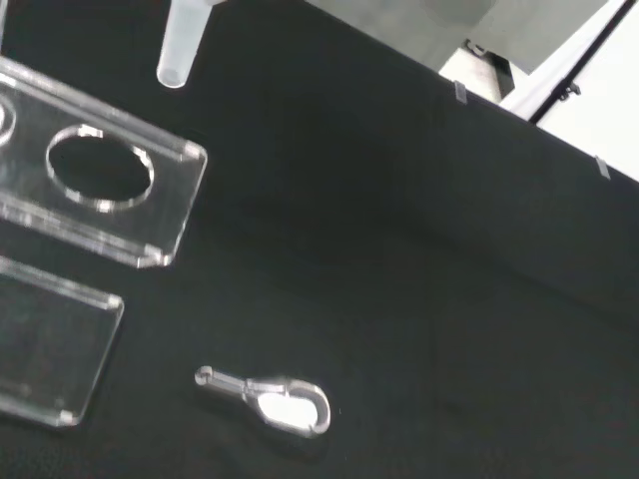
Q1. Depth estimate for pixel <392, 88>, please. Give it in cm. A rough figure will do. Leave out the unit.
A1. 80

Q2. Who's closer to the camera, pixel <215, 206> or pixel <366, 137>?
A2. pixel <215, 206>

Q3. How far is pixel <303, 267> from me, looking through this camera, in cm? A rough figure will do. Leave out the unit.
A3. 55

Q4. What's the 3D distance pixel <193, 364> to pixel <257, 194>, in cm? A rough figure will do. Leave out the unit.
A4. 19

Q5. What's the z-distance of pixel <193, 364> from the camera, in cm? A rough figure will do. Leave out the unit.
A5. 45

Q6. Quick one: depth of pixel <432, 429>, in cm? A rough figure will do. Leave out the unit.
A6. 52

